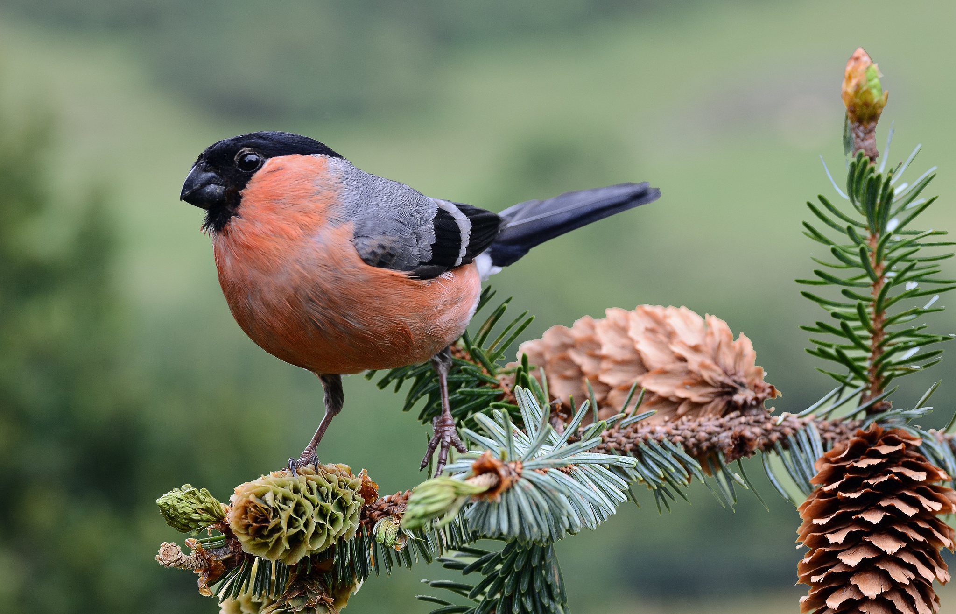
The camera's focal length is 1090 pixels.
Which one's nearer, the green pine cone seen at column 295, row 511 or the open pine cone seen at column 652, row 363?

The green pine cone

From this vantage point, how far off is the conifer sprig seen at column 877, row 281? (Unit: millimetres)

328mm

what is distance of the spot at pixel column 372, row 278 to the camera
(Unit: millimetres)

357mm

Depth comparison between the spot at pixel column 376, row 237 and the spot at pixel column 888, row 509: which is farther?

The spot at pixel column 376, row 237

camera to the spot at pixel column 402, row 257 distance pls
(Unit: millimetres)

376mm

